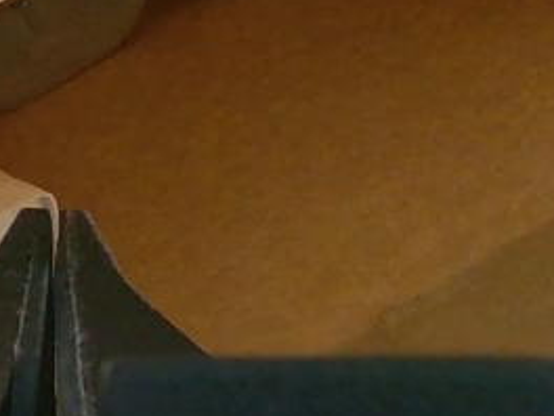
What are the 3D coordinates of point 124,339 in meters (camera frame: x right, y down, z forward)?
(-0.015, 0.013, 0.089)

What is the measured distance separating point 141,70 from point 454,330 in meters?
0.197

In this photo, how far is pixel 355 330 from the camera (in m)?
0.209

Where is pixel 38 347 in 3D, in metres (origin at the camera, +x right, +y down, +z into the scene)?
(-0.024, 0.014, 0.088)

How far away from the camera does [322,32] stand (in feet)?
1.092

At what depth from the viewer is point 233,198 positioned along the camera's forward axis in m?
0.264

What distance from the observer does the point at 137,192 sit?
0.923ft

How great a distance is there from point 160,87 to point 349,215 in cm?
12.6

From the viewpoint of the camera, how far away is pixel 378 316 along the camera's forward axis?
0.212 metres

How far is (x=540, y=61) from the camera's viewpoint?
10.64 inches

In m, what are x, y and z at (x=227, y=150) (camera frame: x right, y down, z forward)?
(-0.016, -0.018, 0.288)

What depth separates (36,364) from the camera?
0.080m

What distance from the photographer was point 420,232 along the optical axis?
0.757 ft

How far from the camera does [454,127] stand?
26.0 cm
